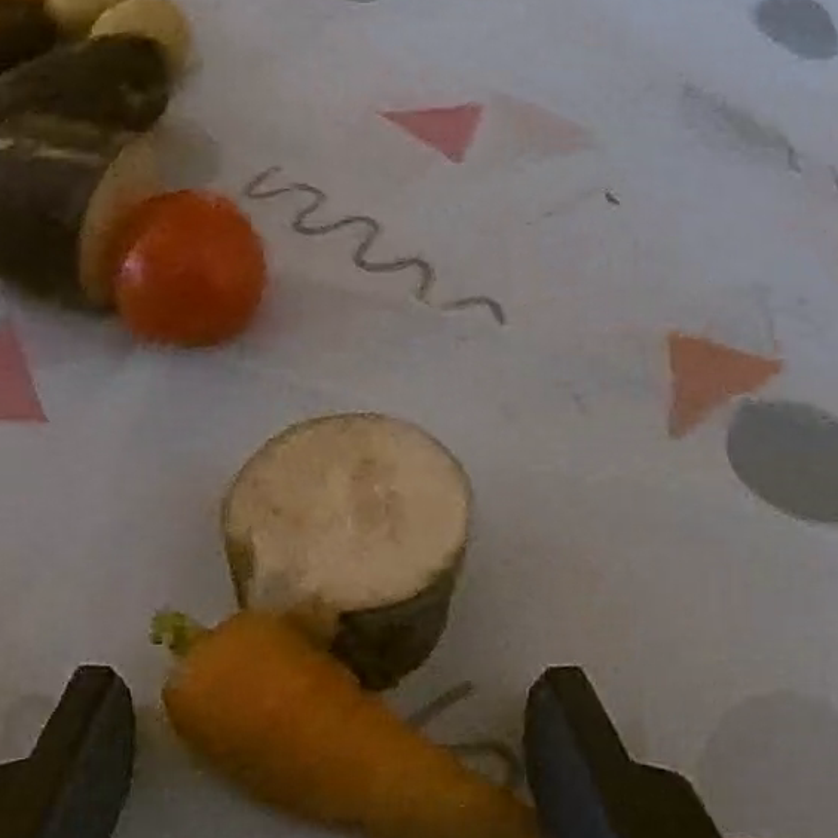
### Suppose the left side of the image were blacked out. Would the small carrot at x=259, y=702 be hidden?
yes

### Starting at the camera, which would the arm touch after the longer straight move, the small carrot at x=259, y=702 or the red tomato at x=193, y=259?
the red tomato

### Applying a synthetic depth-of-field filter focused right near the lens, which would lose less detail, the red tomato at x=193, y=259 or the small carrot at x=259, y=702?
the small carrot

